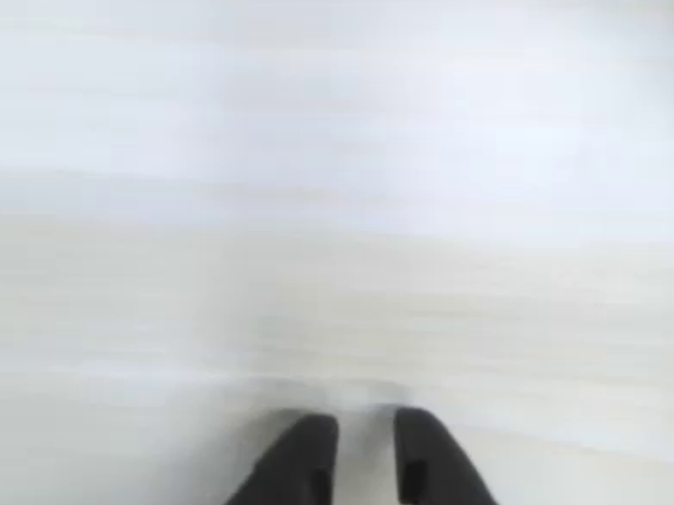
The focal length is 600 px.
camera depth of point (423, 11):
117 mm
point (193, 95) z distance from camera:
113 mm
point (181, 190) depth (from camera):
114 mm
spatial distance point (119, 473) to point (364, 293):
60 mm
point (530, 376) depth:
121 mm
